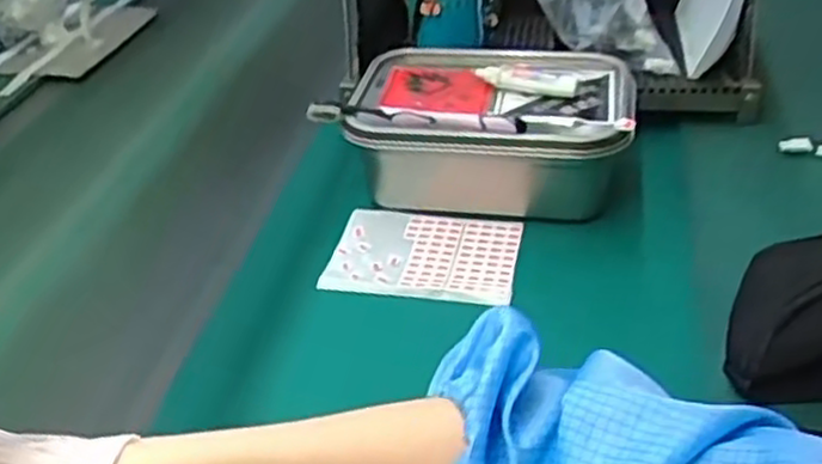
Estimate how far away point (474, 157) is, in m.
0.741
